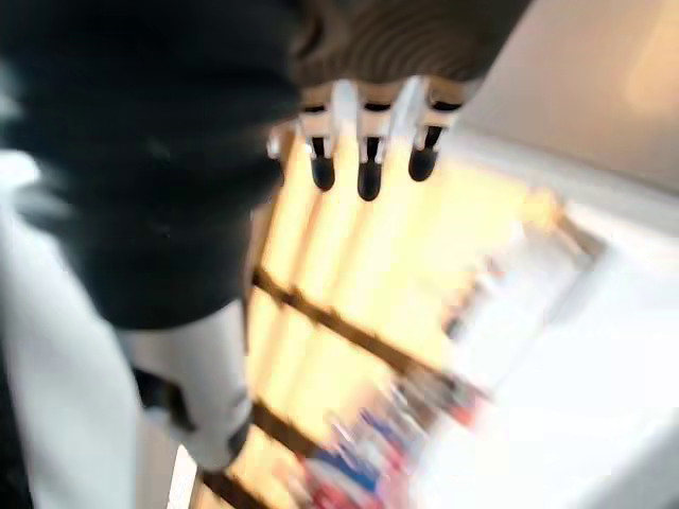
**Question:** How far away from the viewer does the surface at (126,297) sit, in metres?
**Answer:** 0.061 m

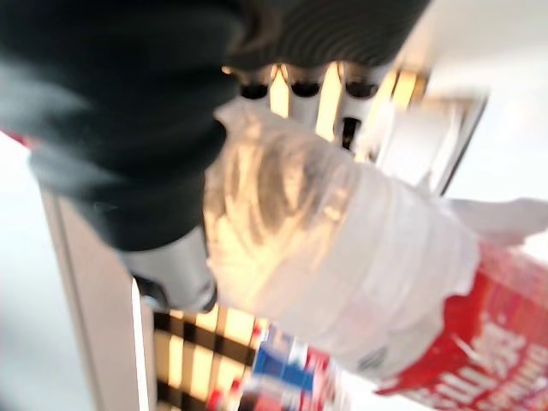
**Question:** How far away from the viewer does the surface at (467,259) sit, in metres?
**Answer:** 0.102 m

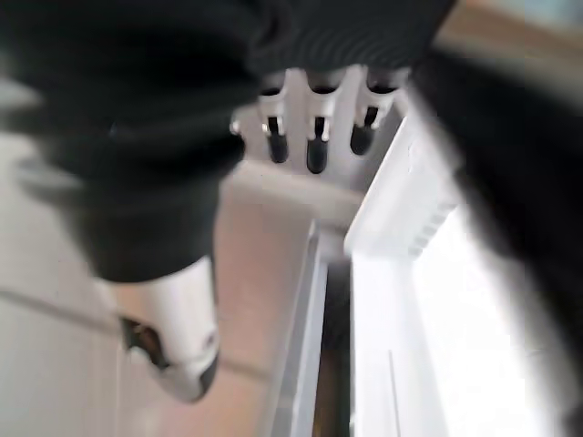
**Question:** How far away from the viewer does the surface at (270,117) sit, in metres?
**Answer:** 0.177 m

